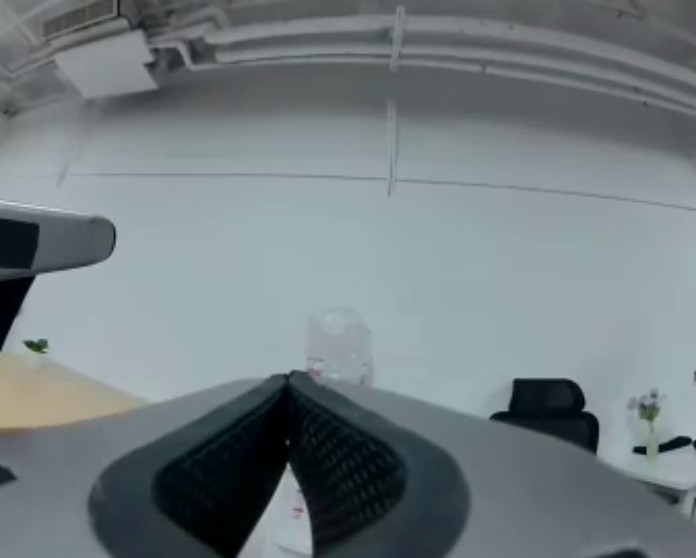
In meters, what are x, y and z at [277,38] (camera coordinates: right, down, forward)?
(-0.367, -1.393, 1.445)

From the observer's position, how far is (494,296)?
1.492 meters

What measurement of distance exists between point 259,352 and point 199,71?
2.341 m

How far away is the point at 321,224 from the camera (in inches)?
63.87

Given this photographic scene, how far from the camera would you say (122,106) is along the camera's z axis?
2.007 m

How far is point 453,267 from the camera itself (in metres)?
1.539

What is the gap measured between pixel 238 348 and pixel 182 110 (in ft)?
6.035

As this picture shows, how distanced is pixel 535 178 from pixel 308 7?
6.267 ft

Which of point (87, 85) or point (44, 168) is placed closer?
point (87, 85)

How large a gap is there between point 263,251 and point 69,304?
4.461 feet

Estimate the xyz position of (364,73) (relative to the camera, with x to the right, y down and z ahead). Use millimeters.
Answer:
(165, -1444, 1934)

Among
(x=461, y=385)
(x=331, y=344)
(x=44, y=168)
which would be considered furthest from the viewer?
(x=44, y=168)

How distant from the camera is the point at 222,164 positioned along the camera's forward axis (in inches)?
69.63

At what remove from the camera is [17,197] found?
5.886 ft

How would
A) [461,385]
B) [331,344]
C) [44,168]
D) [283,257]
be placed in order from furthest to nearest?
1. [44,168]
2. [283,257]
3. [461,385]
4. [331,344]

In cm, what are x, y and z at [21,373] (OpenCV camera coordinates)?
(-142.4, 51.2, 95.4)

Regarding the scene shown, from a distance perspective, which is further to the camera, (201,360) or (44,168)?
(44,168)

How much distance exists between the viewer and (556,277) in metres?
1.503

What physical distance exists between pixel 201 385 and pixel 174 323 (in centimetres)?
35.9

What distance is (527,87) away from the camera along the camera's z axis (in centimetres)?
184.3

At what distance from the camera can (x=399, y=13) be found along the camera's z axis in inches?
47.76

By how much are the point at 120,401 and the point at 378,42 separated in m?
2.301
